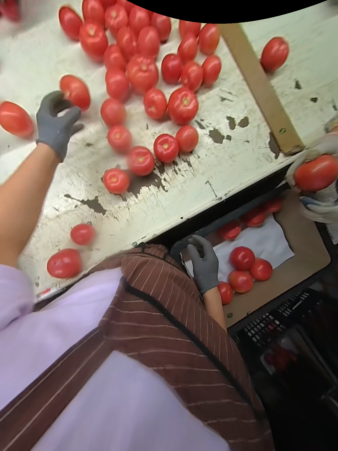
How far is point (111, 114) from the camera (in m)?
0.445
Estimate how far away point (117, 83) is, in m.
0.443
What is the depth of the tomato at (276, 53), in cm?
52.5
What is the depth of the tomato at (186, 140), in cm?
49.2
